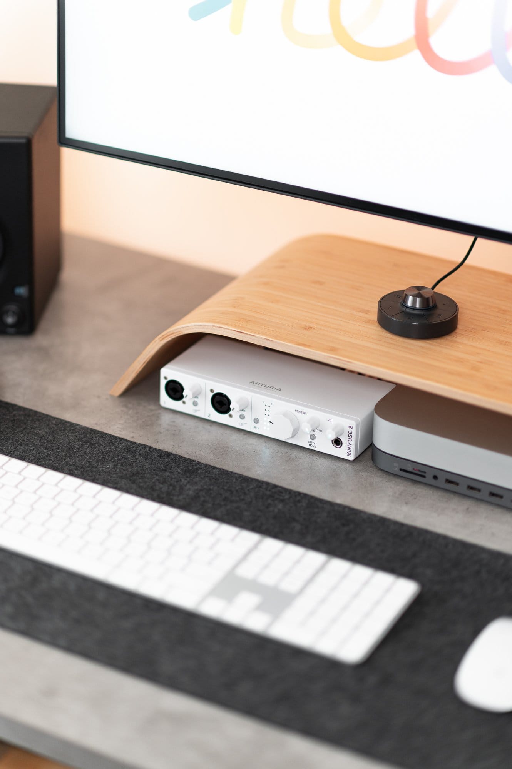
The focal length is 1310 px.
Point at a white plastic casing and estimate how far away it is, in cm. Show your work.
Position in the image: (278, 393)
Edges: (164, 366), (372, 419)
Span in pixels = sqrt((372 - 164)^2 + (419 - 366)^2) = 215 px
True span ≈ 19.5 cm
Depth = focal length * true span / span in pixels = 1310 * 19.5 / 215 = 118.8 cm
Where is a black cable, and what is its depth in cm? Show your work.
Position in the image: (457, 266)
Edges: (432, 290), (477, 237)
Span in pixels = sqrt((477 - 432)^2 + (290 - 237)^2) = 70 px
True span ≈ 6.3 cm
Depth = focal length * true span / span in pixels = 1310 * 6.3 / 70 = 117.9 cm
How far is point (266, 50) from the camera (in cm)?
114.2
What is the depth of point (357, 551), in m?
1.04
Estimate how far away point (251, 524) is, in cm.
106.5
